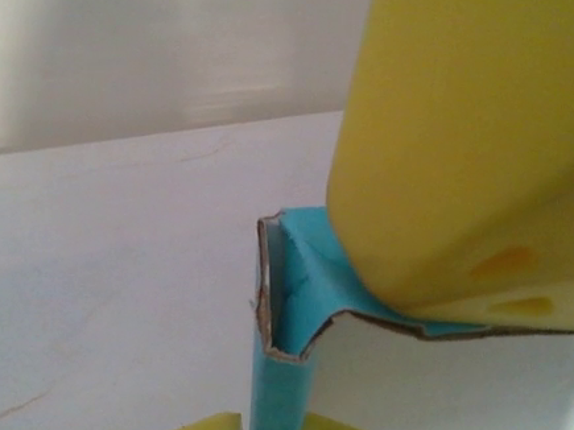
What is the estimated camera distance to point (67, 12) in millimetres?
413

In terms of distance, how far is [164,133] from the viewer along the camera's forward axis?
18.34 inches

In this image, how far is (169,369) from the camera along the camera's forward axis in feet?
0.71

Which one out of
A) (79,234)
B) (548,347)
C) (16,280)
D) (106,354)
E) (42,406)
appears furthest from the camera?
(79,234)

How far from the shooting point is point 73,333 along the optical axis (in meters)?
0.23

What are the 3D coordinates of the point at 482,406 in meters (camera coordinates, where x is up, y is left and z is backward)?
(-0.078, -0.079, -0.210)

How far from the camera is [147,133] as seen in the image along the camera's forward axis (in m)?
0.49

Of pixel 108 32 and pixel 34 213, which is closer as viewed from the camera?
pixel 34 213

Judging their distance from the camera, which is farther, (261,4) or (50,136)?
(261,4)

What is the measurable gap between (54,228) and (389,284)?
0.31 metres

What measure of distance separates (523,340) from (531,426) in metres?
0.05

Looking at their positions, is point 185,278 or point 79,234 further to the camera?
point 79,234

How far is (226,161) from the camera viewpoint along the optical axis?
1.371 feet

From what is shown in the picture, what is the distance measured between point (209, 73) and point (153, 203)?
187mm

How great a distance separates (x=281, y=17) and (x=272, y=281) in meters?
0.47

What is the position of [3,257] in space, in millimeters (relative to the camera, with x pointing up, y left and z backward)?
(-24, 162, -284)

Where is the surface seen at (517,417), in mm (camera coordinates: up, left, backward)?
(-81, -91, -206)

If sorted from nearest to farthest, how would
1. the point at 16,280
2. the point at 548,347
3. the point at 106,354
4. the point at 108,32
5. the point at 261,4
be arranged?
the point at 106,354
the point at 548,347
the point at 16,280
the point at 108,32
the point at 261,4

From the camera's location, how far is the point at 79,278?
0.888 feet

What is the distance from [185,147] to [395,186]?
0.41 meters

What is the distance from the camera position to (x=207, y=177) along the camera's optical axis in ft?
1.28

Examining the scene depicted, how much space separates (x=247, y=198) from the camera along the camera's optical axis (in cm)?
36.2

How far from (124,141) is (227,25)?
0.464 ft
